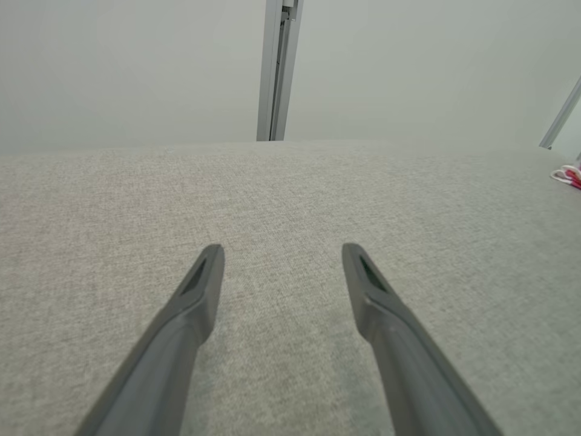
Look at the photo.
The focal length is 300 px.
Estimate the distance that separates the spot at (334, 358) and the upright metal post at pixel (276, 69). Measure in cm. Close to 58 centimeters.
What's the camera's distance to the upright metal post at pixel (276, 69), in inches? Around 23 inches.
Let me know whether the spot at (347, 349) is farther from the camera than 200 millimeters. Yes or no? no
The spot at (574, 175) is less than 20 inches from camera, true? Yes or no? yes
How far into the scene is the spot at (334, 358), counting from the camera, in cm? I'd estimate 11 centimeters.
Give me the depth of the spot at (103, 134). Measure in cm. Roughly 51 centimeters.
